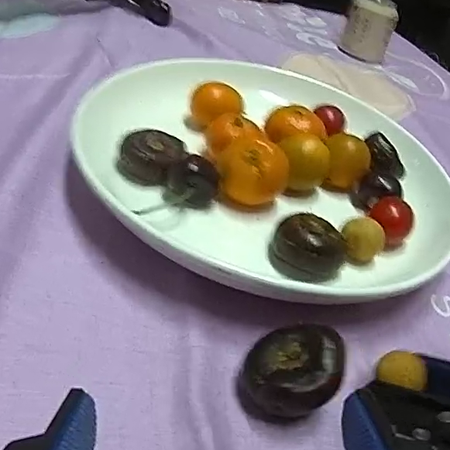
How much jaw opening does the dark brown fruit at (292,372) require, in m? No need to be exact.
About 0.04 m.
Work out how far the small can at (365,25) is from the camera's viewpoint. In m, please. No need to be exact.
About 0.54 m.
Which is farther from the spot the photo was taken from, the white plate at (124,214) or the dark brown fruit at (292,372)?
The white plate.
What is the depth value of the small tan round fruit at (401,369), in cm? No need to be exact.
About 19 cm.
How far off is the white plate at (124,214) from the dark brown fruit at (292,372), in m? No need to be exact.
About 0.10 m.
